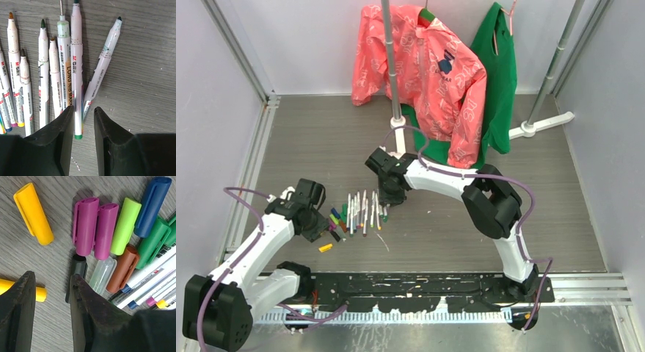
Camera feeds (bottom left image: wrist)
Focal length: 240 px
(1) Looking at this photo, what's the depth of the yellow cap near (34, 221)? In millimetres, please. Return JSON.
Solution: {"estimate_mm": 149}
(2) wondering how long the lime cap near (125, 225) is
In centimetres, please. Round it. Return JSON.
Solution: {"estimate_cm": 4}
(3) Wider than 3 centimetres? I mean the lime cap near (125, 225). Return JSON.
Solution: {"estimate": false}
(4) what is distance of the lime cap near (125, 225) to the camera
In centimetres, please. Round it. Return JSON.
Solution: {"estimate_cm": 16}
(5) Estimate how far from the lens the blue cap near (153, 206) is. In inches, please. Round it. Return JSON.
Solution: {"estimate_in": 6}
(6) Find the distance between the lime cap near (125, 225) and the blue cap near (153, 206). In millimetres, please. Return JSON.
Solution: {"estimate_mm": 22}
